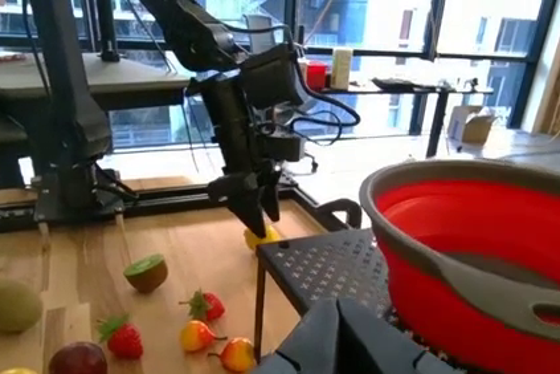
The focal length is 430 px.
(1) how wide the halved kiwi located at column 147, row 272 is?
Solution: around 4.4 cm
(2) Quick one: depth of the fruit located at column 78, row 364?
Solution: around 36.7 cm
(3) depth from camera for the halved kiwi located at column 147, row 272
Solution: around 50.8 cm
